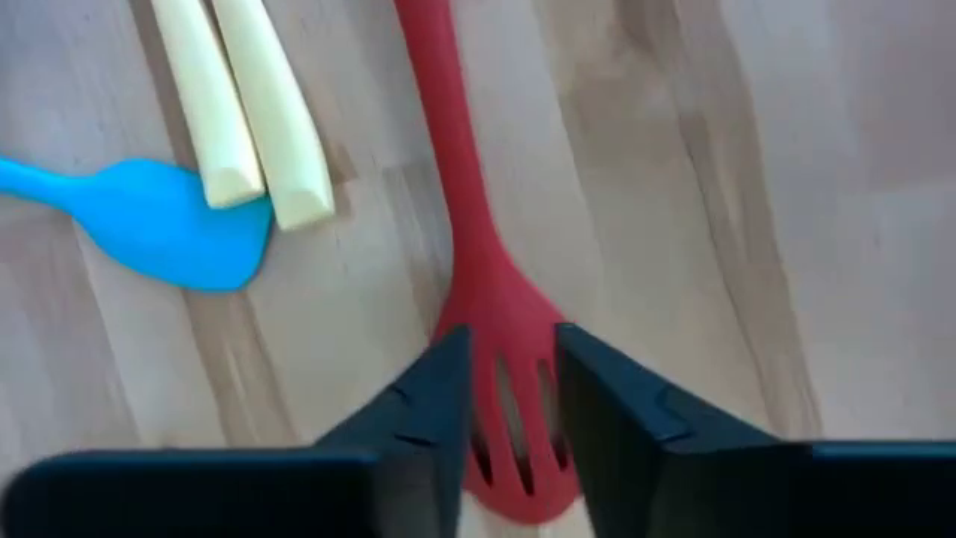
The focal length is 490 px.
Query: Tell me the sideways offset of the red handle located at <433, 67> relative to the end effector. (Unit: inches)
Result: left 1.0 in
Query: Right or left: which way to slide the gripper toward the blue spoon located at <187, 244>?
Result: left
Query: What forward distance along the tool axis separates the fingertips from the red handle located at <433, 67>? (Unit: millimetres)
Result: 72 mm
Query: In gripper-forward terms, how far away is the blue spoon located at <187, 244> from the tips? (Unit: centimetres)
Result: 5.9 cm
